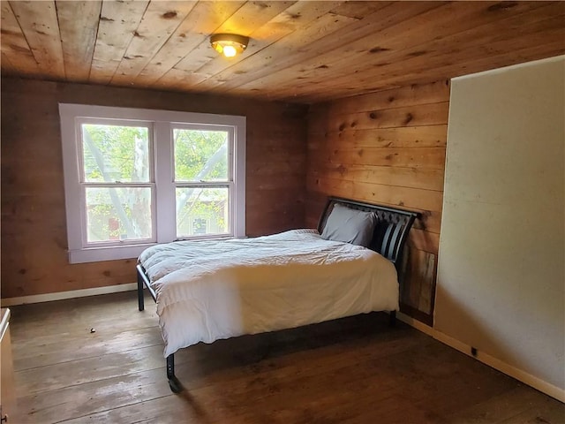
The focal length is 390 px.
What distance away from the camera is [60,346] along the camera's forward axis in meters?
3.00

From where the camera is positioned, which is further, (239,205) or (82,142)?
(239,205)

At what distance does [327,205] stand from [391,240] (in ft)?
3.61

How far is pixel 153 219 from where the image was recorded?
426 cm

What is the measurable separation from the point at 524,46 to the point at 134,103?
3.42m

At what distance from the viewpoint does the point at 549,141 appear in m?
2.44

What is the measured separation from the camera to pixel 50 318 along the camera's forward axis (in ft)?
11.4

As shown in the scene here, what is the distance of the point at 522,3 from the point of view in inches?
61.6

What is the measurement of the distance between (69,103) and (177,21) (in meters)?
2.39

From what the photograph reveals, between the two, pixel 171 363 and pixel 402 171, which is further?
pixel 402 171

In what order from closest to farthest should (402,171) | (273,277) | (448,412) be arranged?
(448,412), (273,277), (402,171)

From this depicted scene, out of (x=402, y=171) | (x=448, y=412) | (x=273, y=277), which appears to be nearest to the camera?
(x=448, y=412)

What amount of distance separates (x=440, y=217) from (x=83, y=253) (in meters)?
3.44

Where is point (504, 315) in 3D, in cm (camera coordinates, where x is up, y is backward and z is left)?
(-74, -275, -159)

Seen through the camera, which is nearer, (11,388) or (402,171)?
(11,388)

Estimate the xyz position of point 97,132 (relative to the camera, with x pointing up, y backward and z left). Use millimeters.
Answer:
(805, -3924, 1884)

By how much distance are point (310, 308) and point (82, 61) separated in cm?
249

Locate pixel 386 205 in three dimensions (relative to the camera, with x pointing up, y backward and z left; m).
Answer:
(0.06, -3.72, -1.00)

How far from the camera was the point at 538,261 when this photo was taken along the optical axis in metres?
2.53

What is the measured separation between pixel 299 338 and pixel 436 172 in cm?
180

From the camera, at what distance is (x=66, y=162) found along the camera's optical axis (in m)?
3.76

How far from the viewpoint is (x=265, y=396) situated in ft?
8.04

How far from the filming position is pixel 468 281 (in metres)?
2.99
